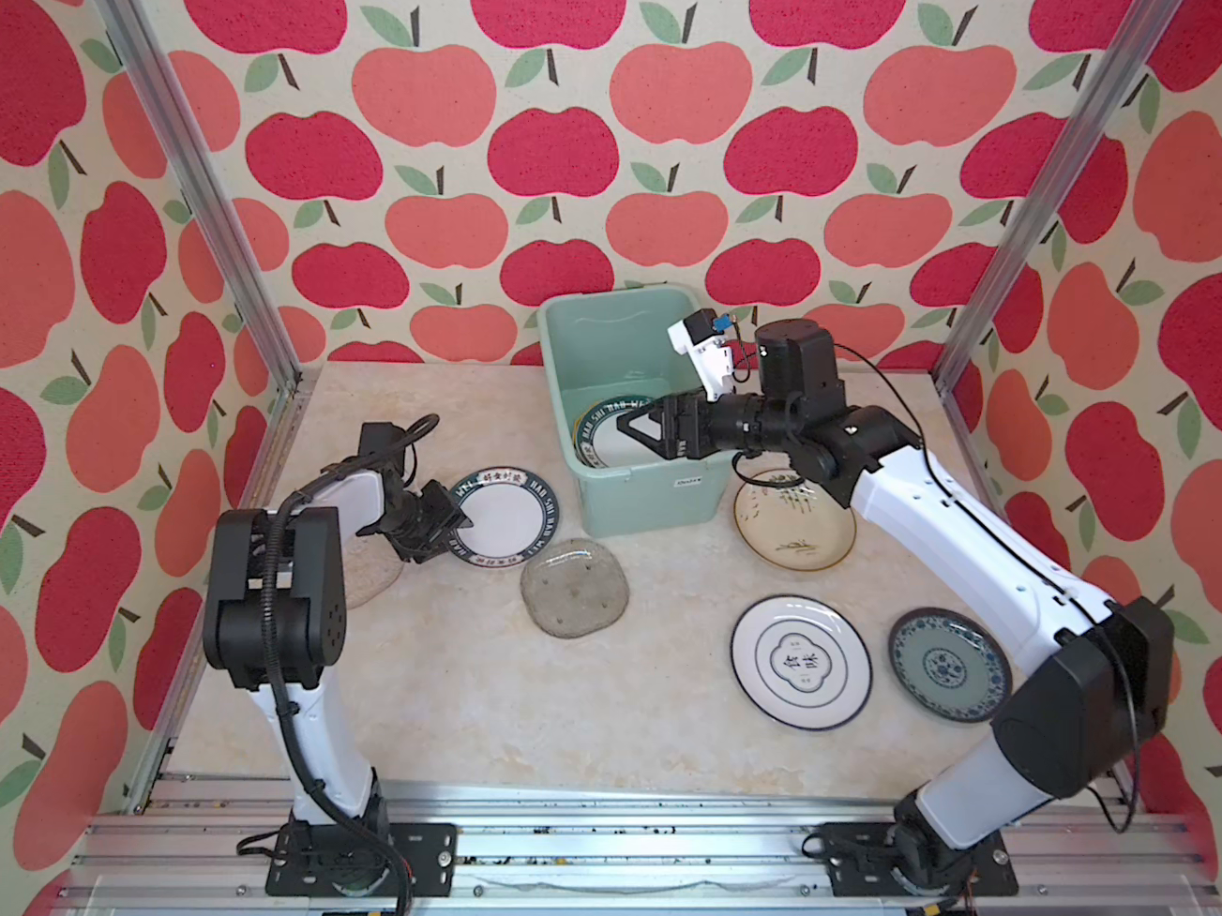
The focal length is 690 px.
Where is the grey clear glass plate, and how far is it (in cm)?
(572, 587), 96.9 cm
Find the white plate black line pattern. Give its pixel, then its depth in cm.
(798, 663), 89.2 cm
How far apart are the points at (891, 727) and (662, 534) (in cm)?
38.1
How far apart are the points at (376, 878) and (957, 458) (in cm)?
102.8
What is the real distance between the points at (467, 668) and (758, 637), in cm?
38.7
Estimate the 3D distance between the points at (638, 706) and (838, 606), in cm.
31.5
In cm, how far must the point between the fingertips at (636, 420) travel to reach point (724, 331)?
13.9
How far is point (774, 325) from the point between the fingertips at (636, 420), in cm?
19.2
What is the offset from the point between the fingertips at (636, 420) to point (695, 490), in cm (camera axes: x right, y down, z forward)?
9.6, 9.2, 18.0
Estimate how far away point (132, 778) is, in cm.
85.5
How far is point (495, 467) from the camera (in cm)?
110.1
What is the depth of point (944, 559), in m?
0.514
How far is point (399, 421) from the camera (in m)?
1.175
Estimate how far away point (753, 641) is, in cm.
91.4
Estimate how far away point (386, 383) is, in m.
1.227
